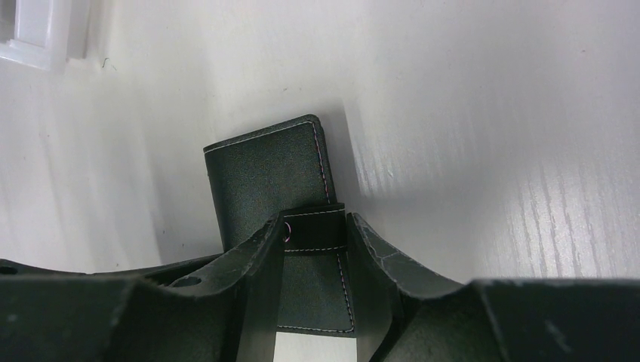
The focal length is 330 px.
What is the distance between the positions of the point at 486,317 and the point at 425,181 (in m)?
0.11

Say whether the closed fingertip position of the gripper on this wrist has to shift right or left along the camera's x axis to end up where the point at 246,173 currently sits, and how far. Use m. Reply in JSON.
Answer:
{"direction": "left", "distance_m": 0.036}

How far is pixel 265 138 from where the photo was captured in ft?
0.53

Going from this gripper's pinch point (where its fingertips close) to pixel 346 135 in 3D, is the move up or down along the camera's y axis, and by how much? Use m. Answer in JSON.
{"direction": "up", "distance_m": 0.039}

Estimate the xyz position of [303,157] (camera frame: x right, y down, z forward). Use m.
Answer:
(-0.007, -0.011, 0.152)

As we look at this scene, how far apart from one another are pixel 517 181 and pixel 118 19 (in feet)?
0.88

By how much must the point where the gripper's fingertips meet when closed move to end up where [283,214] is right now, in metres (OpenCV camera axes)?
(-0.015, -0.002, 0.004)

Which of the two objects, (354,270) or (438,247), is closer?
(354,270)

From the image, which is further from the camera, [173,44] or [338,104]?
[173,44]

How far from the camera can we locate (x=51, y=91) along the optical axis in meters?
0.28

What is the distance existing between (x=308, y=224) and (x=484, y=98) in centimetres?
9.0

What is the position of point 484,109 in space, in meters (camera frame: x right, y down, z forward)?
(0.065, -0.029, 0.128)

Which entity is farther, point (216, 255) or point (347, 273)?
point (216, 255)

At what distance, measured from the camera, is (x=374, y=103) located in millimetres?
148

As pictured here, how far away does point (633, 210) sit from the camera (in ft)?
0.36

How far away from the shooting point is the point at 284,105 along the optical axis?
0.17 meters

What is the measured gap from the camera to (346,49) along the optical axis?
152mm

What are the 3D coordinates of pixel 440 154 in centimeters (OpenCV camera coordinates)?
(5.1, -1.1, 13.7)

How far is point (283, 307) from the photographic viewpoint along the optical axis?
16.8 centimetres

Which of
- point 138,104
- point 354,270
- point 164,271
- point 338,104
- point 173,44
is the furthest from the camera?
point 138,104

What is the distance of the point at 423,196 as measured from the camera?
0.14 m

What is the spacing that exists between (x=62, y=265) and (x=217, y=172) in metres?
0.24

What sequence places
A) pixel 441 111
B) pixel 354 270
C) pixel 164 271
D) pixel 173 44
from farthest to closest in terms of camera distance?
pixel 173 44
pixel 164 271
pixel 441 111
pixel 354 270

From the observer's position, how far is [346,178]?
159mm

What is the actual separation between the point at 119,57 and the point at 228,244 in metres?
0.16

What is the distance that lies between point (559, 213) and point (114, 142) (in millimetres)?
278

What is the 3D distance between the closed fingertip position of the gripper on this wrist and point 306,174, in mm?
21
